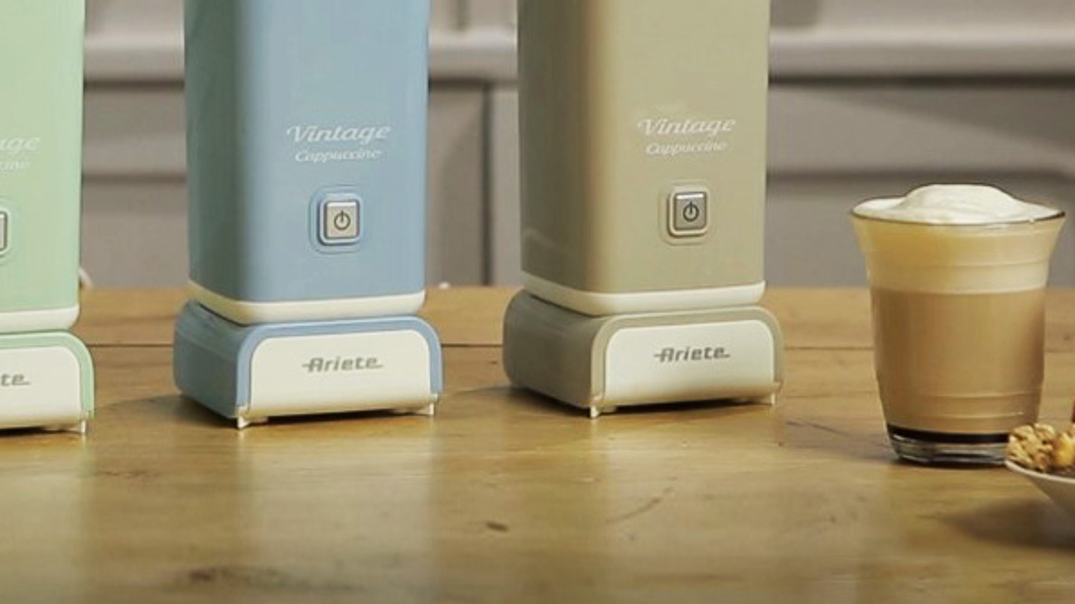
[request] What would you say the width of the glass of latte at x=958, y=315 is? Tell me briefly.
[reply] 0.07 m
[request] How far back from the lens is the frother white base at x=642, y=357? Answer in a sentence.
[reply] It's 1.57 m away.
[request] In this picture, how far from the camera is the glass of latte at x=958, y=315? Tell me briefly.
[reply] Depth: 1.48 m.
[request] Could you tell me how long the glass of latte at x=958, y=315 is in the real world? Answer in a sentence.
[reply] I make the glass of latte at x=958, y=315 about 0.11 m.
[request] How long is the frother white base at x=642, y=357 physically? Tell me briefly.
[reply] About 0.11 m, I think.
